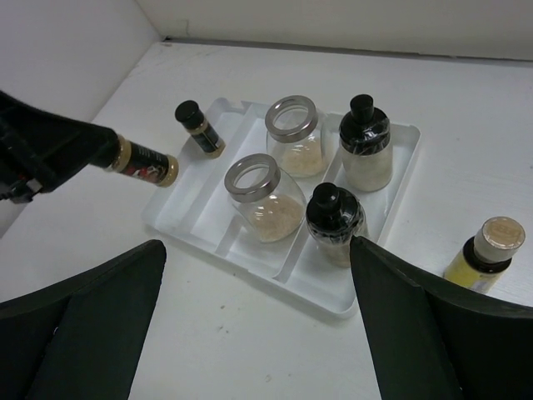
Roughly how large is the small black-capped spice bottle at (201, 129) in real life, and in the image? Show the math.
Actual size ~ 10.8 cm
Opposite edges: (180, 104), (221, 152)
Size in pixels = sqrt((221 - 180)**2 + (152 - 104)**2) = 63 px
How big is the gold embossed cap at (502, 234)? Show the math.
Actual size ~ 4.0 cm
Opposite edges: (482, 260), (513, 220)
Size in pixels = sqrt((513 - 482)**2 + (260 - 220)**2) = 51 px
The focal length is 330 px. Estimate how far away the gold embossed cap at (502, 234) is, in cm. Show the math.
Distance from the camera = focal length * actual size / size in pixels = 330 * 4.0 / 51 = 25.9 cm
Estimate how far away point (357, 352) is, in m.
0.37
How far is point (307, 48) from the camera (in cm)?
64.5
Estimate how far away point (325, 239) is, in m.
0.35
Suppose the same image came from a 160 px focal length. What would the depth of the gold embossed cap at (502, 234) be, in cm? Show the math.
Distance from the camera = focal length * actual size / size in pixels = 160 * 4.0 / 51 = 12.5 cm
